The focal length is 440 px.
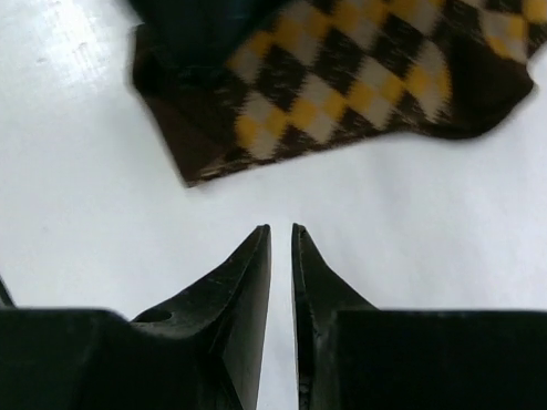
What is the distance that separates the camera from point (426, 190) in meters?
0.234

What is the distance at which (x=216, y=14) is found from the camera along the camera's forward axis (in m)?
0.161

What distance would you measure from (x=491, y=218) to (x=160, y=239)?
182mm

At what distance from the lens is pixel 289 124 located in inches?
8.58

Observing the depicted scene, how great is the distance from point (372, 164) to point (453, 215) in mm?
56

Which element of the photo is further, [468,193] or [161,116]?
[468,193]

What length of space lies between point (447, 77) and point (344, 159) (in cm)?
6.8

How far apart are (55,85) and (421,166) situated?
0.189 meters

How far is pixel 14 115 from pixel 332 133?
155 millimetres

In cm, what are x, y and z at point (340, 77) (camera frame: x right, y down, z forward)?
(3.4, -6.5, 21.6)

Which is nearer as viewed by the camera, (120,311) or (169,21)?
(169,21)

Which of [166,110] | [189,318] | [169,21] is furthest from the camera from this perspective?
[166,110]

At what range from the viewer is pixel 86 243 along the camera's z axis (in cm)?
22.5

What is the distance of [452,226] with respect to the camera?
0.239 metres

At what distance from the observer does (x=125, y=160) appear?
0.718 ft

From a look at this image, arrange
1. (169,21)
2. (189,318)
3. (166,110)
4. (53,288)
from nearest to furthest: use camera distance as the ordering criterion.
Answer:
(189,318) → (169,21) → (166,110) → (53,288)

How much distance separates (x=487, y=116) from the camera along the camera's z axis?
0.218 metres

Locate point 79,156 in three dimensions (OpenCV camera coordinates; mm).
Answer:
(-95, -24, 217)

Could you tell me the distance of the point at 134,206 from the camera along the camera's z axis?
22.4 centimetres

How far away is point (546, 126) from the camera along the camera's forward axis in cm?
23.3

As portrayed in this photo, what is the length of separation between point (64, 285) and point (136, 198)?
0.058 meters

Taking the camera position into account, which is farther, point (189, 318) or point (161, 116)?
point (161, 116)

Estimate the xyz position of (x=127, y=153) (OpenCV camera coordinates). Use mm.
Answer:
(-72, -26, 218)
